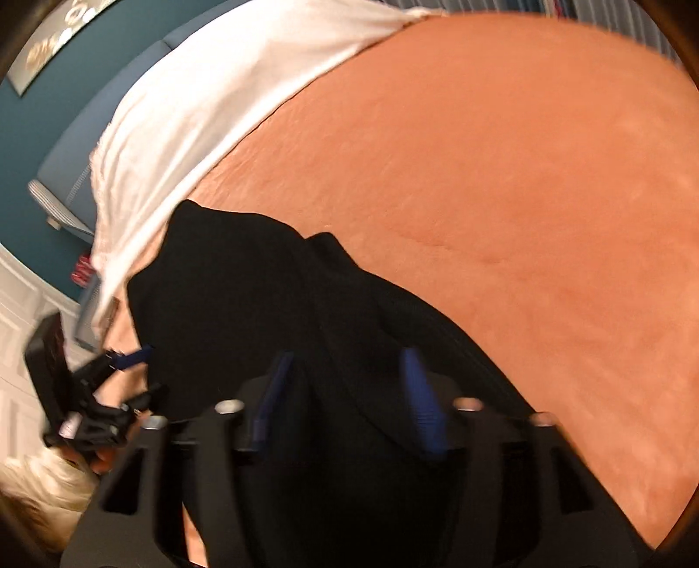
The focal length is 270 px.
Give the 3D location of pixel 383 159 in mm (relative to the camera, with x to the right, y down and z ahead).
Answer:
(37, -132, 261)

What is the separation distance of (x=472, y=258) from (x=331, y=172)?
7.68 inches

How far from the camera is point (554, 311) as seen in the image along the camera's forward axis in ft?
0.402

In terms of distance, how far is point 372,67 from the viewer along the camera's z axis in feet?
1.631

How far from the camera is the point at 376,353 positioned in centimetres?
13.5

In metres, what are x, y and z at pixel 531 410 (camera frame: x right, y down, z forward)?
(0.083, 0.057, 0.092)

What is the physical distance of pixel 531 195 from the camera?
0.541ft

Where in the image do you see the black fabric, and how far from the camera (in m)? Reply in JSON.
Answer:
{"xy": [244, 280], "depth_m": 0.205}

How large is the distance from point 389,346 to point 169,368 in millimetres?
197

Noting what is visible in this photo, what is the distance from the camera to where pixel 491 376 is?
4.16 inches

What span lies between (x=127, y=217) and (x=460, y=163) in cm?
71.5

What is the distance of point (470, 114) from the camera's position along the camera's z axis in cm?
24.7

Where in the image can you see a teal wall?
(52, 113)

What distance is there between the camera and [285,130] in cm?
44.3

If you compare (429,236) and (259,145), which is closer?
(429,236)

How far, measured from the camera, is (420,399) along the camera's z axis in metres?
0.083

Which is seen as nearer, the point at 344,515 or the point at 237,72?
the point at 344,515

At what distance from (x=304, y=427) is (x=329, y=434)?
0.014m
